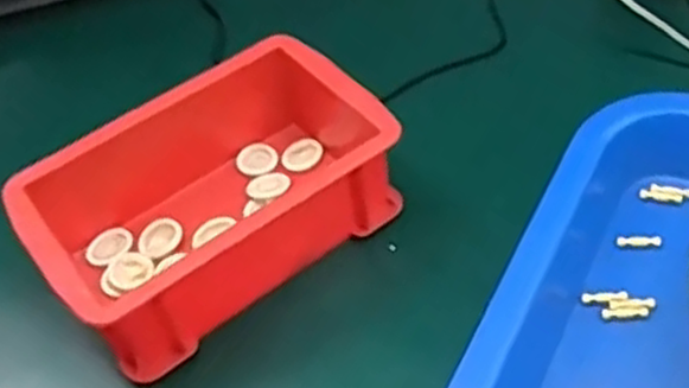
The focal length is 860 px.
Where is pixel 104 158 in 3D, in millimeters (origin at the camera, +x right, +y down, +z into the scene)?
(-106, -16, 391)

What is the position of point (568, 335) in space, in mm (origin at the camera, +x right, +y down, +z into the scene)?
(90, 56, 344)

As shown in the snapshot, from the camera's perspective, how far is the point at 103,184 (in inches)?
15.66

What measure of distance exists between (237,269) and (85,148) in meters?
0.092

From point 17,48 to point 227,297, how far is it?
290 millimetres

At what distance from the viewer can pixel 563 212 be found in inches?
13.67

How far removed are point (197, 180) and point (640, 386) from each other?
22.6 centimetres

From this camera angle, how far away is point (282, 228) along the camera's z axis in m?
0.355

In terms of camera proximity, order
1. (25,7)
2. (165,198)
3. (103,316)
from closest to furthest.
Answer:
(103,316)
(165,198)
(25,7)

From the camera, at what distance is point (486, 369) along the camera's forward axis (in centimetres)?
30.6

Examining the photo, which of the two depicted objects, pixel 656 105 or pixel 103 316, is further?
pixel 656 105

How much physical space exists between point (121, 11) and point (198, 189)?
0.185 meters

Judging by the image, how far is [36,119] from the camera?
0.595 meters

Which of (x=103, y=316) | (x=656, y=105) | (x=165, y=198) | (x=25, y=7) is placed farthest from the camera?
(x=25, y=7)

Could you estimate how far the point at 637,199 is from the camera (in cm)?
38.3

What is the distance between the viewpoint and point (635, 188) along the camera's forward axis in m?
0.383

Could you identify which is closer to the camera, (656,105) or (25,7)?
(656,105)

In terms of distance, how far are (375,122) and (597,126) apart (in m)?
0.099

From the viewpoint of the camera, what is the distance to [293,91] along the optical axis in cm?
43.0

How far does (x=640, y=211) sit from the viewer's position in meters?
0.381

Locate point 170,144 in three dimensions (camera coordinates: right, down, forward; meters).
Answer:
(-0.081, -0.023, 0.409)

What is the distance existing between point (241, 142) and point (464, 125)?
0.114 metres
